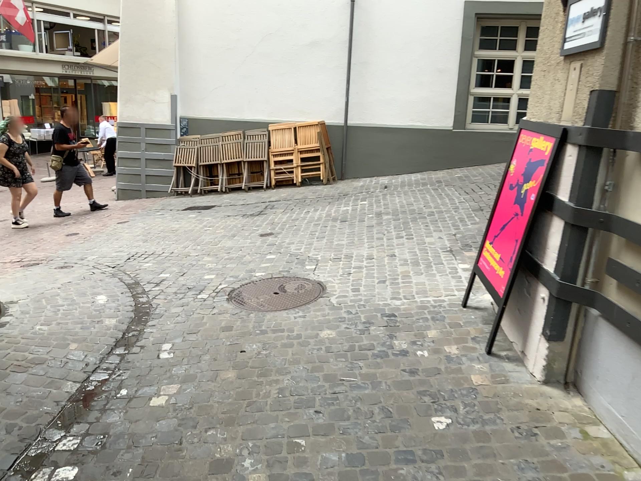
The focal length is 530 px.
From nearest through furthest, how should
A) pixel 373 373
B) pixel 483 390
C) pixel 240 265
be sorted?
pixel 483 390 → pixel 373 373 → pixel 240 265

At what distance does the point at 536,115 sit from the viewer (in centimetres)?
308

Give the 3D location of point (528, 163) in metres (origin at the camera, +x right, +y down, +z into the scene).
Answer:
(1.19, -0.44, 3.00)

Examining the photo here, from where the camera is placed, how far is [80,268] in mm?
4820

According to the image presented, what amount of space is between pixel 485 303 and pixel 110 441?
2489 mm

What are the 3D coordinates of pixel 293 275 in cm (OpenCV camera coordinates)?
(-19, 29, 450)

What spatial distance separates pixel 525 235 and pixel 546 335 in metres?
0.65

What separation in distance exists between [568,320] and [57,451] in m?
2.37

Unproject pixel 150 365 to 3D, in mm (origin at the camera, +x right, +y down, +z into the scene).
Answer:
(-939, 711, 3045)

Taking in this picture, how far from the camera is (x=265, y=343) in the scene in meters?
3.26

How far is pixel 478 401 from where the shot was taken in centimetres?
253

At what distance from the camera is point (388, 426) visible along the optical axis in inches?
93.7

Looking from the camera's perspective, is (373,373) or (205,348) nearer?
(373,373)

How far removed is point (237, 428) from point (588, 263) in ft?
5.81

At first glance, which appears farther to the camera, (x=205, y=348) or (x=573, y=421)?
(x=205, y=348)

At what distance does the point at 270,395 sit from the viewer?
2.66 m

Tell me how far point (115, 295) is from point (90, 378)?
1330mm

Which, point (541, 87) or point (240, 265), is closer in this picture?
point (541, 87)

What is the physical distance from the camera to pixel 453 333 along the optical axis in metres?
3.23

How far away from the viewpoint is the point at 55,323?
352 centimetres

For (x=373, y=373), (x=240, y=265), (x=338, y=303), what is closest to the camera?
(x=373, y=373)

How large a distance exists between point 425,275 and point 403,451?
216 cm

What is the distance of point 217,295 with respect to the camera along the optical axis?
4148 millimetres
